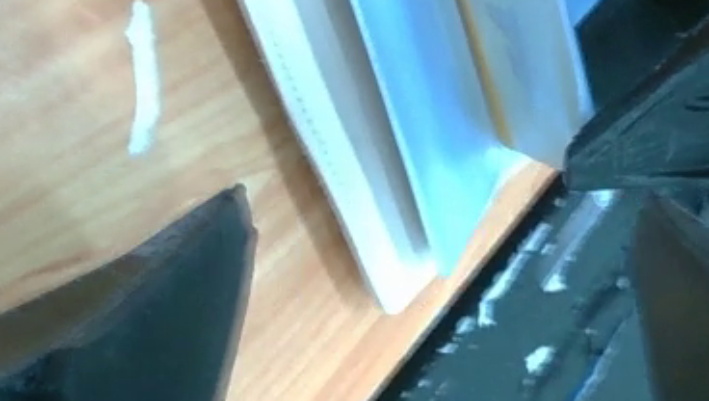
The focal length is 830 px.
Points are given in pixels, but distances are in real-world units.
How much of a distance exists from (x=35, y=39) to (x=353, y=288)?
0.341ft

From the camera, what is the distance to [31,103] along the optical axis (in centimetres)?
17.4

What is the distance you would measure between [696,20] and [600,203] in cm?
9.4

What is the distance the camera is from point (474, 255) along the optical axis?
264 mm

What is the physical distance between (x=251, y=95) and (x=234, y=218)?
2.85 inches

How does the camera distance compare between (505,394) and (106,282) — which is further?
(505,394)

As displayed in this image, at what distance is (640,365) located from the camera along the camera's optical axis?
1.078 ft

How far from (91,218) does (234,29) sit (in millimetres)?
55

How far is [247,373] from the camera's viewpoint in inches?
8.41

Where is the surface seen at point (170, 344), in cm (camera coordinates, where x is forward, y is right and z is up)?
(11.2, -2.3, -1.8)

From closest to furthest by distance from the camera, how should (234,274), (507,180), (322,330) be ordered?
(234,274) → (322,330) → (507,180)

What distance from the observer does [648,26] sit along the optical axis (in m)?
0.233

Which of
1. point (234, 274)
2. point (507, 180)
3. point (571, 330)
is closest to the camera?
point (234, 274)

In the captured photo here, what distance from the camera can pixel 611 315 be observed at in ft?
1.037

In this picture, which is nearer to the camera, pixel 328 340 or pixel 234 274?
pixel 234 274

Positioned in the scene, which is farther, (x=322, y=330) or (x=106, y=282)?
(x=322, y=330)

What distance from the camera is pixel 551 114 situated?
22.4 cm

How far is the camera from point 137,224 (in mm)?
192

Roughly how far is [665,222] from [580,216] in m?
0.177

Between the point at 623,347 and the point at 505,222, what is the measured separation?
0.286ft

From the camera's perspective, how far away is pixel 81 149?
0.182m

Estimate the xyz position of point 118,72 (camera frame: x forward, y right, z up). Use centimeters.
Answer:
(18.5, -5.1, 2.8)

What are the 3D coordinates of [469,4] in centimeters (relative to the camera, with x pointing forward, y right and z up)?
(22.7, 3.2, 5.5)
